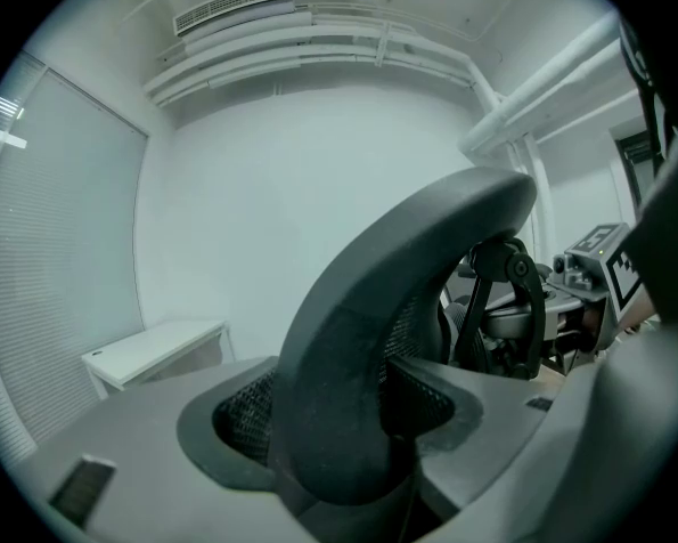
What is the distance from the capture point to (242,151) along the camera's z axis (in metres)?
1.074

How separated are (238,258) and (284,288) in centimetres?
38.8

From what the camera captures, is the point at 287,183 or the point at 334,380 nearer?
the point at 334,380

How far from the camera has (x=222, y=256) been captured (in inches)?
42.57

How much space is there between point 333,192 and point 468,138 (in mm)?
1366

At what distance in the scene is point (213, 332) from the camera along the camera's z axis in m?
0.891

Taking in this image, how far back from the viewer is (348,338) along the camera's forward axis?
6.4cm

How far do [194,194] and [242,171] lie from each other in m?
0.447

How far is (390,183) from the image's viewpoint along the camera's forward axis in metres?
1.144

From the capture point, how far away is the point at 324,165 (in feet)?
3.655

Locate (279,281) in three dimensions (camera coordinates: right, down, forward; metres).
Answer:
(-0.396, 0.064, 1.109)

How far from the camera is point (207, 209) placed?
1068mm

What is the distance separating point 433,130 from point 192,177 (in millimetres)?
2090

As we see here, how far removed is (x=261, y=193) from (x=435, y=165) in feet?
4.463

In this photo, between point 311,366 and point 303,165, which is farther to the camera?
point 303,165

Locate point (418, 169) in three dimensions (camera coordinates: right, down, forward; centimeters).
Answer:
(61.7, -79.0, 115.5)

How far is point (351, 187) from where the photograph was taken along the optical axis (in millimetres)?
1129

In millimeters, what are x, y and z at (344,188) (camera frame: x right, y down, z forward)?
(41, -574, 1126)

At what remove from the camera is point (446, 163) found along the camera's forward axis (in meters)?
1.169

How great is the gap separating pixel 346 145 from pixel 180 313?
6.047 ft
